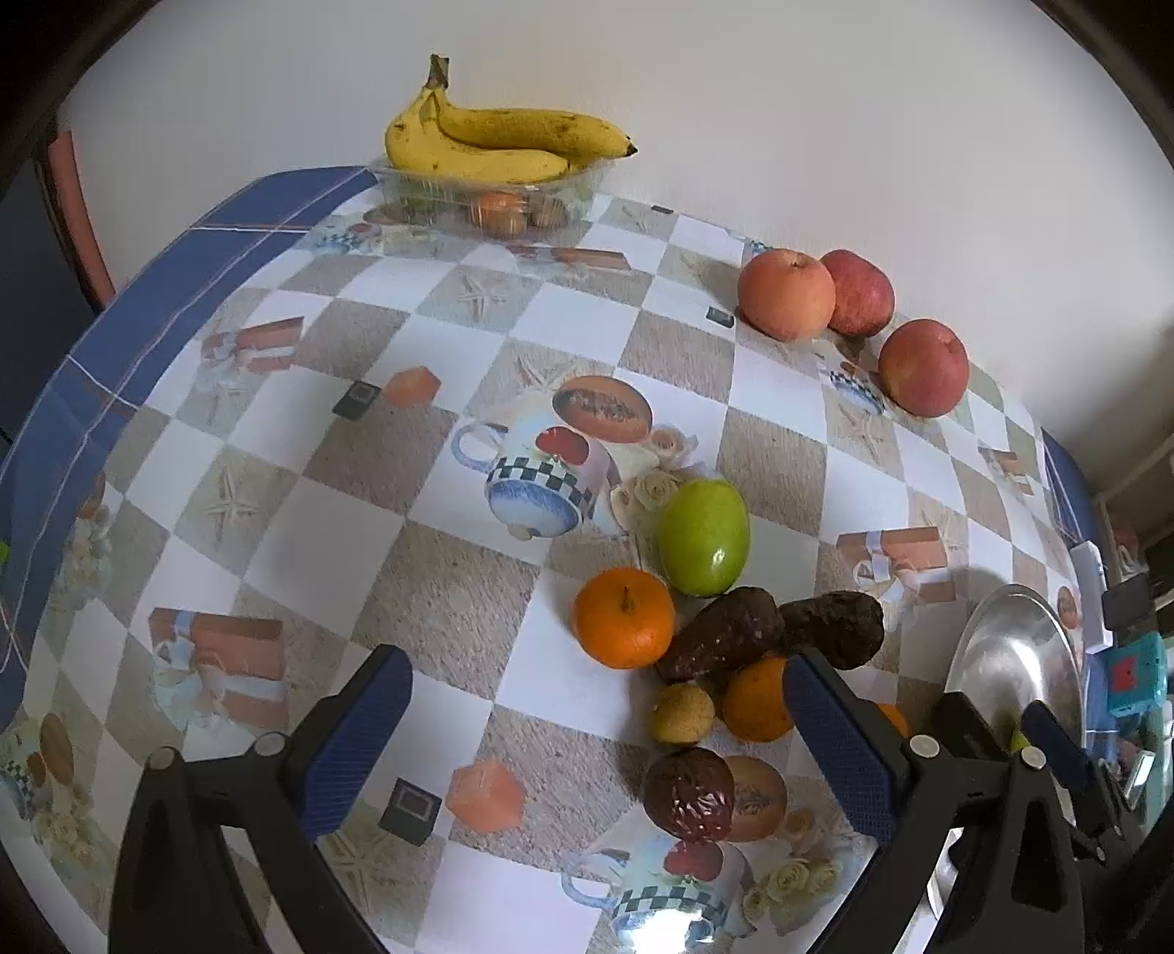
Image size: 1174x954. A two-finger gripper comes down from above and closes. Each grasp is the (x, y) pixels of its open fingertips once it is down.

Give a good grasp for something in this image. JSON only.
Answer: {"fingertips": [[614, 535], [614, 723]]}

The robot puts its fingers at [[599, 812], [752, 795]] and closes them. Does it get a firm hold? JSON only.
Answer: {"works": true}

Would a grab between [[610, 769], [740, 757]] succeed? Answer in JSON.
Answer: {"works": true}

